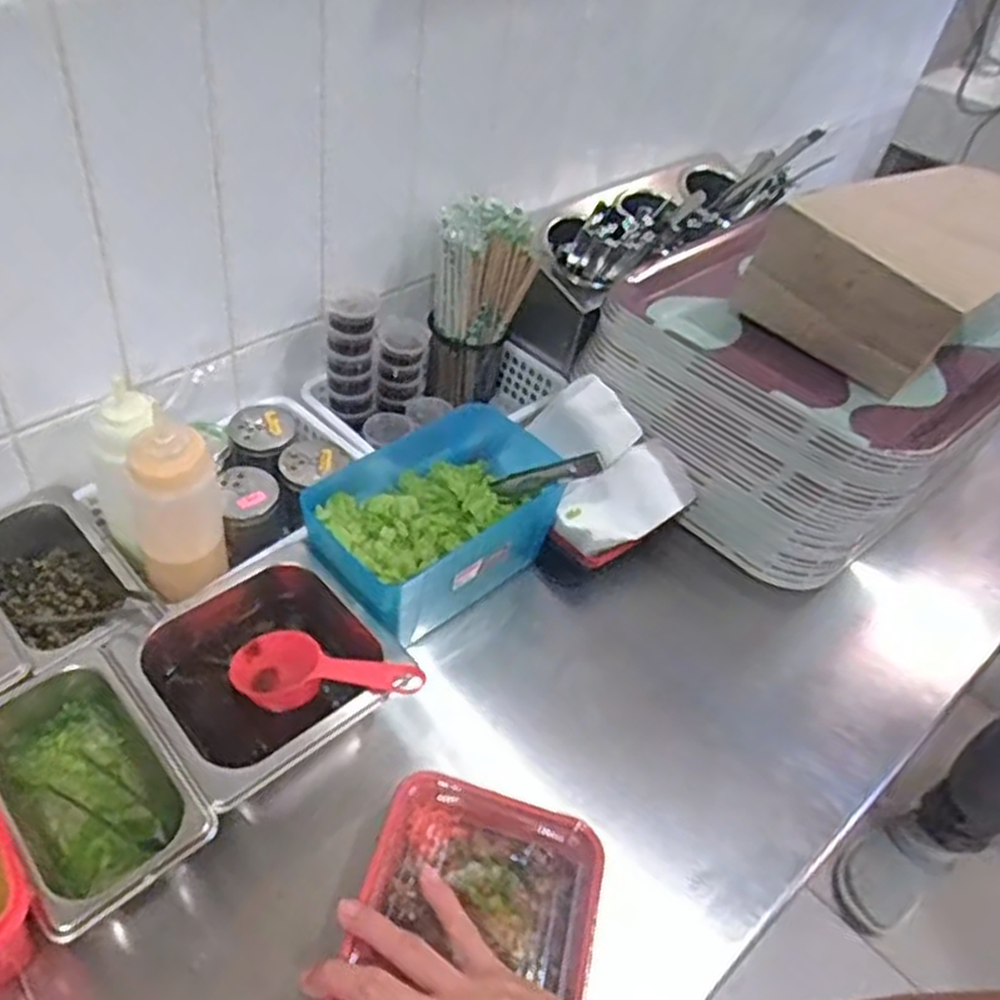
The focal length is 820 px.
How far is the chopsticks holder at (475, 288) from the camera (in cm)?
84.8
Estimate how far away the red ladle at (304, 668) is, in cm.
61.5
